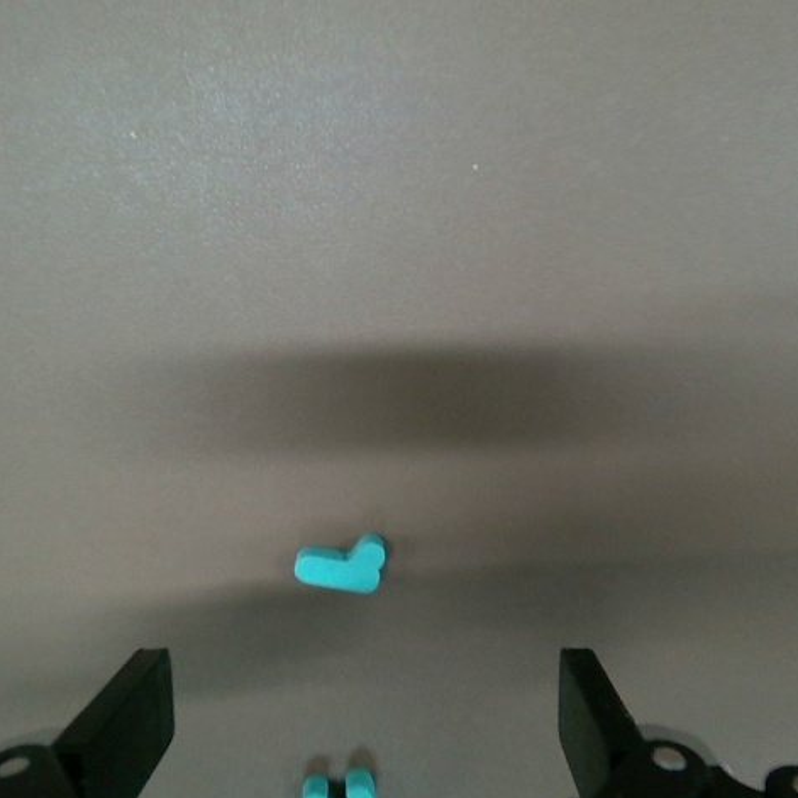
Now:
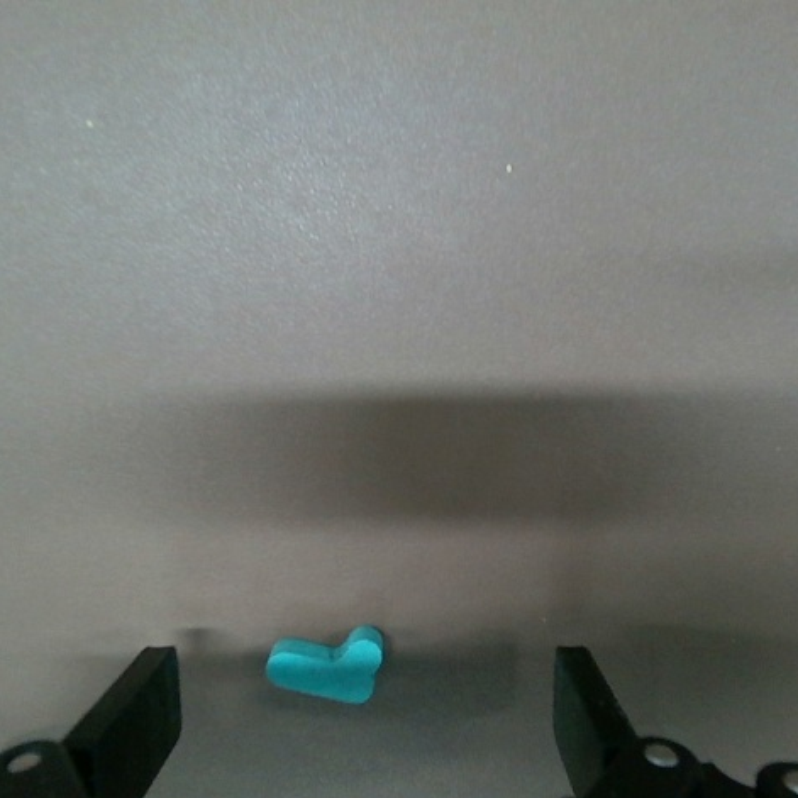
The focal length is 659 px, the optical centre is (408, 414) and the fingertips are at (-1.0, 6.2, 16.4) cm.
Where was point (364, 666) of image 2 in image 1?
[371, 564]
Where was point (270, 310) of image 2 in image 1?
[287, 285]
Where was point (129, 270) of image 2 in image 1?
[170, 254]
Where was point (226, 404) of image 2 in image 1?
[253, 361]
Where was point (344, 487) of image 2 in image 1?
[350, 426]
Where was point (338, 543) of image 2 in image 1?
[343, 470]
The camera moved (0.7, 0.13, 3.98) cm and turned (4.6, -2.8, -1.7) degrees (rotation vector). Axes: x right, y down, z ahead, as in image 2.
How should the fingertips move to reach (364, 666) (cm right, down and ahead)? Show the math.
Same point in image 1: (371, 564)
Lens distortion: small
Without the rotation = (371, 564) rotated by (-4.6, 2.8, 1.7) degrees = (397, 620)
Parallax in y = 620 − 666 = -46 px
Pixels from centre = 620 − 414 = 206 px
Depth = (focal length × move down − pixels from centre × move ahead) / parallax = (659 × 0.13 − 206 × 3.98) / (-46) = (85.67 − 819.88) / (-46) = -734.21 / (-46) = 16.0 cm
Right of the camera = (x − centre x) × depth / focal length = (364 − 408) × 16.0 / 659 = -1.1 cm
Down from the camera = (y − centre y) × depth / focal length = (666 − 414) × 16.0 / 659 = 6.1 cm
From the fingertips = (right, down, depth) − fingertips = (-1.1, 6.1, 16.0) − (-1.0, 6.2, 16.4) = (-0.1, -0.1, -0.4) cm
Would the fingertips close on that exact spot? yes
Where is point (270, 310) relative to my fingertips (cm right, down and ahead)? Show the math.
Same point in image 1: (287, 285)
Lens distortion: small
Without the rotation = (287, 285) rotated by (-4.6, 2.8, 1.7) degrees = (324, 337)
Parallax in x = 324 − 270 = 54 px
Pixels from centre = 324 − 408 = -84 px
Depth = (focal length × move right − pixels from centre × move ahead) / parallax = (659 × 0.7 − (-84) × 3.98) / 54 = (461.3 − (-334.32)) / 54 = 795.62 / 54 = 14.7 cm
Right of the camera = (x − centre x) × depth / focal length = (270 − 408) × 14.7 / 659 = -3.1 cm
Down from the camera = (y − centre y) × depth / focal length = (310 − 414) × 14.7 / 659 = -2.3 cm
From the fingertips = (right, down, depth) − fingertips = (-3.1, -2.3, 14.7) − (-1.0, 6.2, 16.4) = (-2.1, -8.5, -1.7) cm
Would the fingertips close on that exact spot? no
